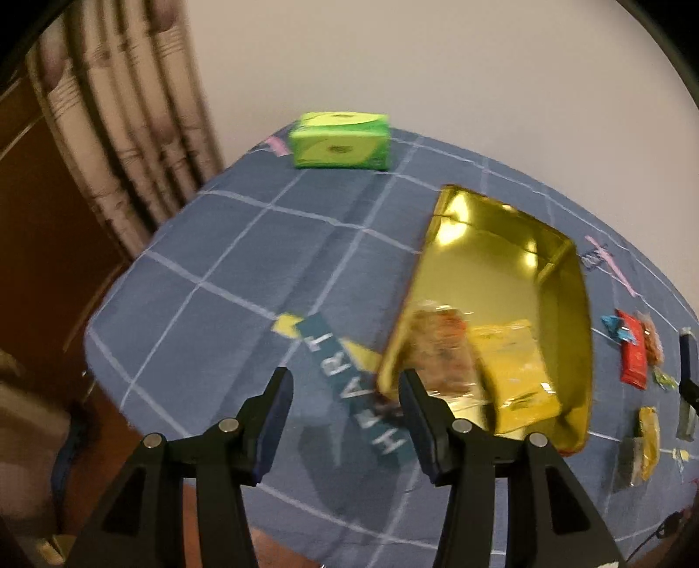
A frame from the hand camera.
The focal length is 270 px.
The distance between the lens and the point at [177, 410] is 17.7 cm.
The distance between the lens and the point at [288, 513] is 14.1 cm.
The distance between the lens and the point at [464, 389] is 13.6 cm.
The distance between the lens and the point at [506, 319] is 22.4 cm.
